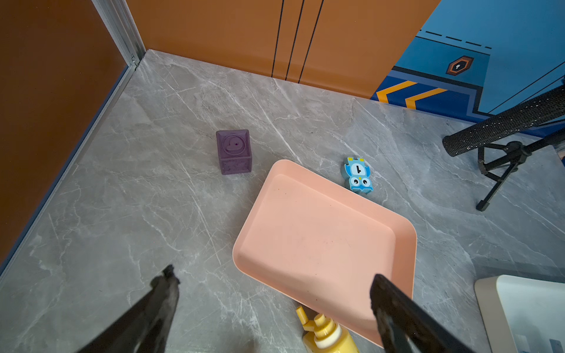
Own-frame vertical gripper shift toward the yellow sharpener seen at column 329, row 334: down
gripper tip distance to the dark purple cube seen at column 234, row 150 (inches): 10.3
the small blue cartoon toy seen at column 357, row 173 left/right of gripper: right
the yellow sharpener seen at column 329, row 334 lateral offset from the fingertips (inches; use signs: + is left): -2.3
